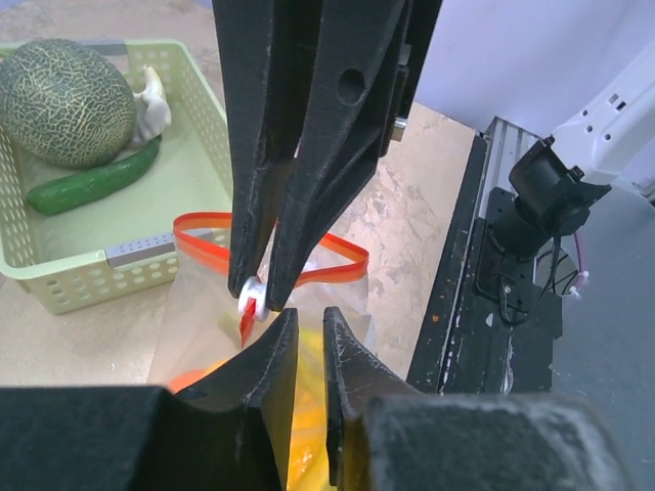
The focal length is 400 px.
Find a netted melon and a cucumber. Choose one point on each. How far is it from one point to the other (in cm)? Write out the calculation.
Netted melon: pixel (67, 101), depth ≈ 34.5 cm
Cucumber: pixel (57, 196), depth ≈ 37.6 cm
Gap across the image ≈ 8.5 cm
Depth gap = 37.6 − 34.5 = 3.1 cm
Distance = √(gap across the image² + depth gap²) = √(8.5² + 3.1²) = 9.0 cm
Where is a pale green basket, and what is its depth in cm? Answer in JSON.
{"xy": [107, 250], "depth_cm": 29.5}
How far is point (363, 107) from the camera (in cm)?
14.1
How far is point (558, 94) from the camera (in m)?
0.64
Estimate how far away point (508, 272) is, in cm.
48.5
